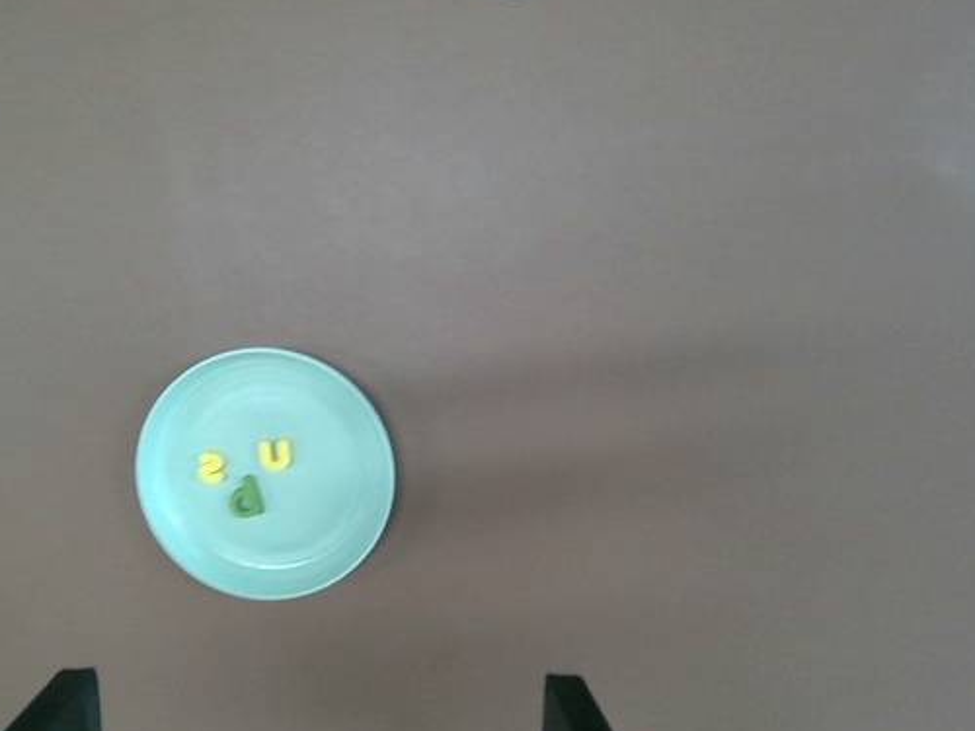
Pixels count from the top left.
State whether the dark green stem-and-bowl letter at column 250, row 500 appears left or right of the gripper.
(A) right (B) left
(B)
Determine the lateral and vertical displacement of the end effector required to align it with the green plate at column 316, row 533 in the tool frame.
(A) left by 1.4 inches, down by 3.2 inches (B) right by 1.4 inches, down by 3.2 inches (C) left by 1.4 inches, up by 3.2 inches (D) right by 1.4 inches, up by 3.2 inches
(A)
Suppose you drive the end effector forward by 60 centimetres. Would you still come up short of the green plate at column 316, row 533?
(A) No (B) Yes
(A)
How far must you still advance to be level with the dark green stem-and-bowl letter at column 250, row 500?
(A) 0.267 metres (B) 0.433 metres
(B)
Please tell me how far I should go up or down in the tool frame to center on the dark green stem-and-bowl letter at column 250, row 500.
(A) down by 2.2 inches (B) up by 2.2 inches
(A)
